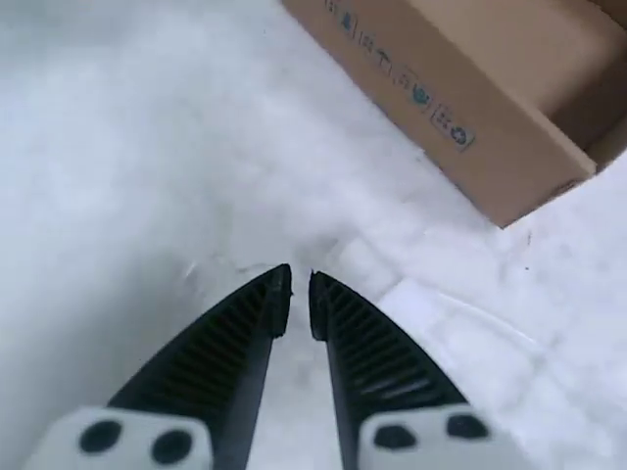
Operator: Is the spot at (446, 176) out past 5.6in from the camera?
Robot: Yes
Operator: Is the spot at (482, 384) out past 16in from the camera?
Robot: No
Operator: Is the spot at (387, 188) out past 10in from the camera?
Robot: No
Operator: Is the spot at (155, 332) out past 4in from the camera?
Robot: Yes
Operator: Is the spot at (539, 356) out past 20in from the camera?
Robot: No
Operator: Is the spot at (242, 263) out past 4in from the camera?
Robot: Yes
